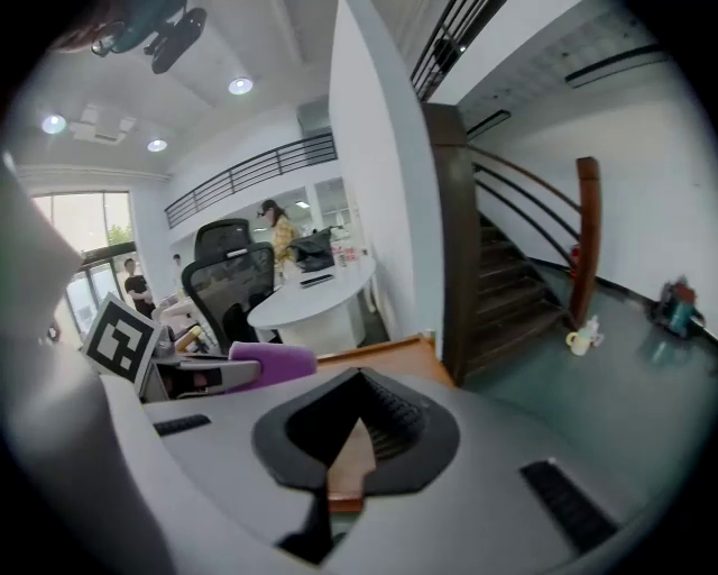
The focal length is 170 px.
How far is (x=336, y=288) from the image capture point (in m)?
0.626

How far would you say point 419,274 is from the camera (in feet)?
1.596

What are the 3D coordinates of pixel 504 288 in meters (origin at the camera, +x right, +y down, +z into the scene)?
(1.159, 0.007, 1.144)

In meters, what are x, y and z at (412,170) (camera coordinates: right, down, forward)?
(0.134, -0.310, 0.388)

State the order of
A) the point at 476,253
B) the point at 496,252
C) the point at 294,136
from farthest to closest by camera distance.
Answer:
1. the point at 294,136
2. the point at 496,252
3. the point at 476,253

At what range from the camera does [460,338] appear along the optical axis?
22.39 inches

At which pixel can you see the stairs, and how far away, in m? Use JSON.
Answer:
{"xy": [516, 292], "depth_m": 1.043}

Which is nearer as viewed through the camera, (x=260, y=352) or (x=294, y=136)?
(x=260, y=352)

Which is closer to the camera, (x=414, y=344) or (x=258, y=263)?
(x=414, y=344)

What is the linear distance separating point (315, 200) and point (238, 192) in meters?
2.057

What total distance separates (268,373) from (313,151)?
4.854 metres

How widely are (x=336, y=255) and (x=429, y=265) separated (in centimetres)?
51.4

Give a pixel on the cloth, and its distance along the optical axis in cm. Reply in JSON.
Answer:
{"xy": [275, 361], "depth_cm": 19.8}

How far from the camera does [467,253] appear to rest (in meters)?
0.468

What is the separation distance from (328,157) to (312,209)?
4.540ft

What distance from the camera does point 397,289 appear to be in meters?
0.724

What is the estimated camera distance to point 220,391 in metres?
0.139

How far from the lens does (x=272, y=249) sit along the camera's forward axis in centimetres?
85.1

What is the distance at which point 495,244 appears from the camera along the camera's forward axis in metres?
1.335
